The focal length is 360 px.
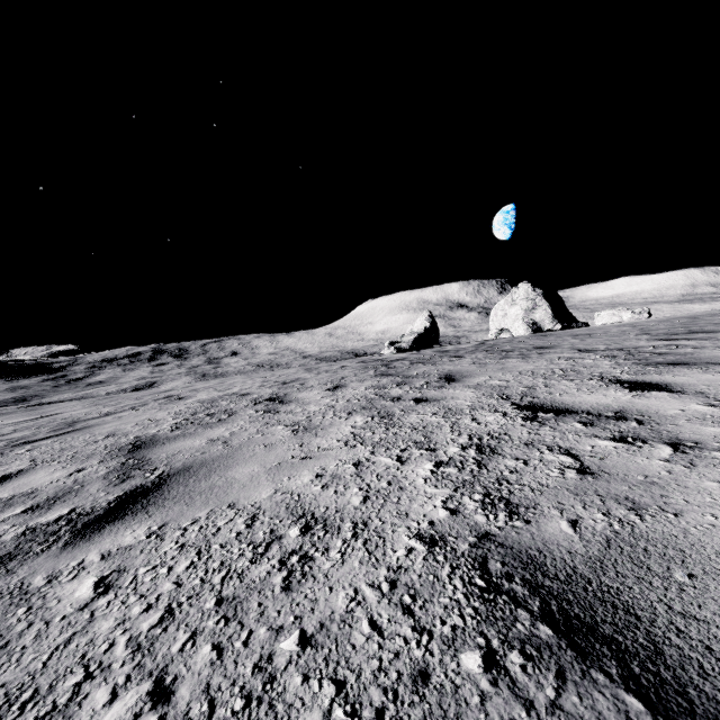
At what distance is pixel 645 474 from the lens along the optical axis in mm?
1692

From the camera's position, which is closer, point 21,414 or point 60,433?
point 60,433

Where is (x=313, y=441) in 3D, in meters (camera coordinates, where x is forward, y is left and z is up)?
(3.11, 0.40, -0.70)

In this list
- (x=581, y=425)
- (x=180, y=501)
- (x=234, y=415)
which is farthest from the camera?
(x=234, y=415)

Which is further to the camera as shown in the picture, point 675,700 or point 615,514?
point 615,514

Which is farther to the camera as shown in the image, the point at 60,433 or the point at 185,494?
the point at 60,433

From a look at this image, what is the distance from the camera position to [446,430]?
2.79 m

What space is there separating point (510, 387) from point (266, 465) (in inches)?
108

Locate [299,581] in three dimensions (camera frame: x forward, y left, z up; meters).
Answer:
(1.32, 0.22, -0.81)

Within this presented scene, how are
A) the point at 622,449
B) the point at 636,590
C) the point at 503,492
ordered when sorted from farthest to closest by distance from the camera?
1. the point at 622,449
2. the point at 503,492
3. the point at 636,590

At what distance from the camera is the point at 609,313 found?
24859mm

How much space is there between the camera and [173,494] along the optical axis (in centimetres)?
237

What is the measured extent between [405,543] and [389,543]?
0.06 metres

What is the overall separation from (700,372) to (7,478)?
6.42m

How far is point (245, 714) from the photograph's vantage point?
869mm

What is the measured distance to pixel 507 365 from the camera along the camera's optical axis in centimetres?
583

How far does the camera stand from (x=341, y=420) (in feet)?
12.2

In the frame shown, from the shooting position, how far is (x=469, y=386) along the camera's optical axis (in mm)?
4414

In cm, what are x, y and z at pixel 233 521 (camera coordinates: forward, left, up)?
(187, 66, -84)

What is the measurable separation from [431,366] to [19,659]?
6.80 meters

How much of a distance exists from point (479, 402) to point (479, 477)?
1.73 meters

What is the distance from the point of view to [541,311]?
32.9 m

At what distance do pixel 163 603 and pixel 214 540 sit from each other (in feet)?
1.29
